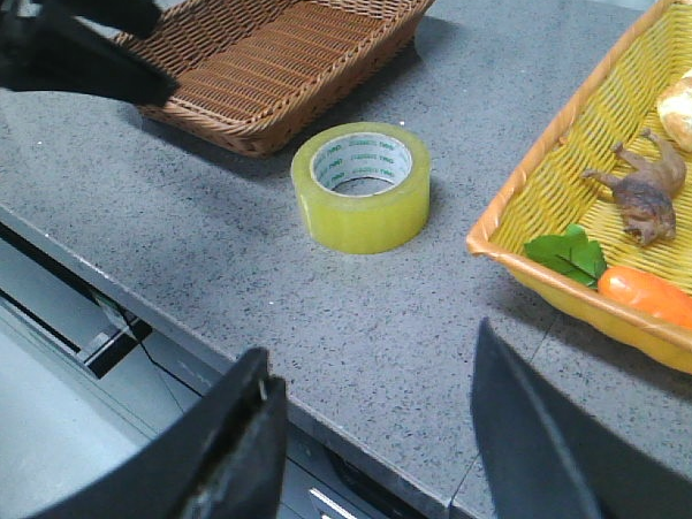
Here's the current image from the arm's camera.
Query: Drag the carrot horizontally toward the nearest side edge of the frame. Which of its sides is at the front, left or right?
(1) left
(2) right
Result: (2)
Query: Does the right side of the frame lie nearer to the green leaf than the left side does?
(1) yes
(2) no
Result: (1)
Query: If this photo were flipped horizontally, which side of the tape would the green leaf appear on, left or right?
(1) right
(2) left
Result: (2)
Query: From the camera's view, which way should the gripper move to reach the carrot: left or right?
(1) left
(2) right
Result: (2)
